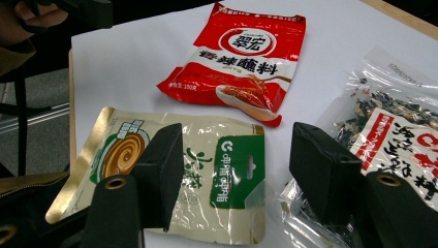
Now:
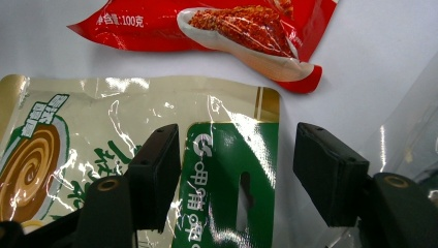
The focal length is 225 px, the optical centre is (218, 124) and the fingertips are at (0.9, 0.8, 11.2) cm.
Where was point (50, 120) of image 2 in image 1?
[135, 131]
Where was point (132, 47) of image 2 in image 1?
[185, 100]
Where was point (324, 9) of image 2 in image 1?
[281, 93]
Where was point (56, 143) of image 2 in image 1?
[142, 142]
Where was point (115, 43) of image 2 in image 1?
[176, 97]
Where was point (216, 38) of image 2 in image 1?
[233, 99]
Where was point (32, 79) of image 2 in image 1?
[118, 110]
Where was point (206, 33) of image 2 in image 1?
[228, 96]
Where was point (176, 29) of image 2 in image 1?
[213, 93]
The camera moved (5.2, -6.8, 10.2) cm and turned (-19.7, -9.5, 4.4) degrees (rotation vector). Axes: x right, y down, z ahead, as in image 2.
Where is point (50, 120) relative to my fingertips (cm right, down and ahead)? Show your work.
In image 1: (135, 131)
Lens distortion: small
With the camera's turn undone = (135, 131) rotated by (19.7, 9.5, -4.4) degrees = (171, 58)
Disparity in x = 171 − 50 = 121 px
Pixels from centre = 171 − 218 = -47 px
Depth = (focal length × move right − pixels from centre × move ahead) ÷ disparity = (225 × 5.2 − (-47) × 10.2) ÷ 121 = (1170 − (-479.4)) ÷ 121 = 1649.4 ÷ 121 = 13.6 cm
Right of the camera ≈ -10.3 cm
Down from the camera ≈ -0.3 cm
From the fingertips = (right, down, depth) − fingertips = (-10.3, -0.3, 13.6) − (0.9, 0.8, 11.2) = (-11.2, -1.1, 2.4) cm
Between the fingers? no
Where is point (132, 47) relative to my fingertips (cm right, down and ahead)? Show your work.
In image 1: (185, 100)
Lens distortion: small
With the camera's turn undone = (185, 100) rotated by (19.7, 9.5, -4.4) degrees = (216, 18)
Disparity in x = 216 − 132 = 84 px
Pixels from centre = 216 − 218 = -2 px
Depth = (focal length × move right − pixels from centre × move ahead) ÷ disparity = (225 × 5.2 − (-2) × 10.2) ÷ 84 = (1170 − (-20.4)) ÷ 84 = 1190.4 ÷ 84 = 14.2 cm
Right of the camera = (x − centre x) × depth ÷ focal length = (132 − 218) × 14.2 ÷ 225 = -5.4 cm
Down from the camera = (y − centre y) × depth ÷ focal length = (47 − 124) × 14.2 ÷ 225 = -4.9 cm
From the fingertips = (right, down, depth) − fingertips = (-5.4, -4.9, 14.2) − (0.9, 0.8, 11.2) = (-6.3, -5.7, 3.0) cm
Between the fingers? no
